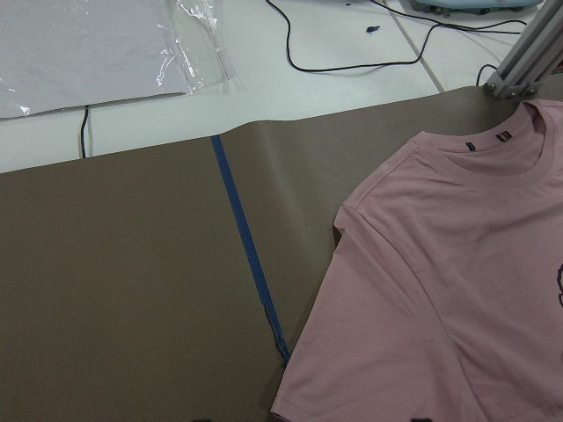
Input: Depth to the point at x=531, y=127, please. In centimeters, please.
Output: 51.3 centimeters
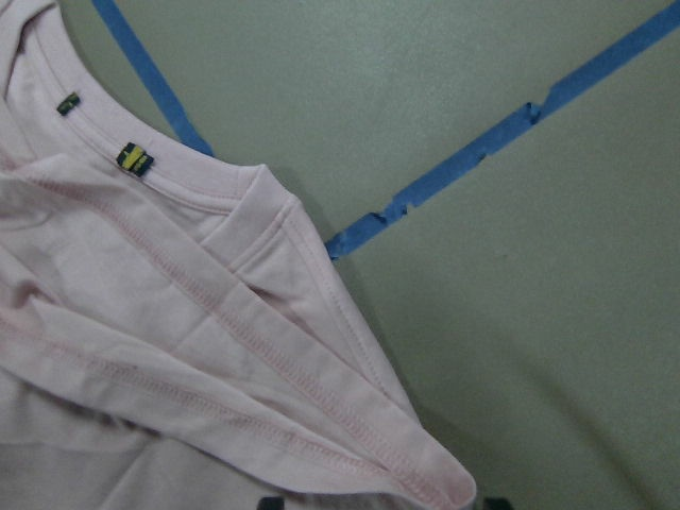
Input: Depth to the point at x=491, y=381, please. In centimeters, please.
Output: 19.3 centimeters
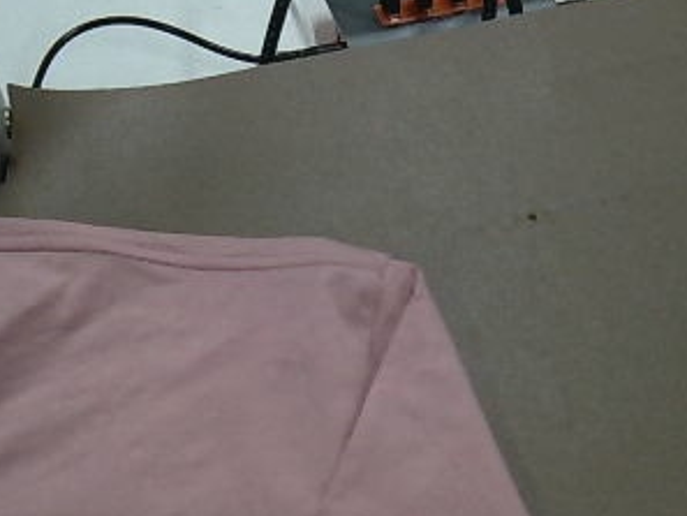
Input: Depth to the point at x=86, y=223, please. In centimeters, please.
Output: 32.7 centimeters
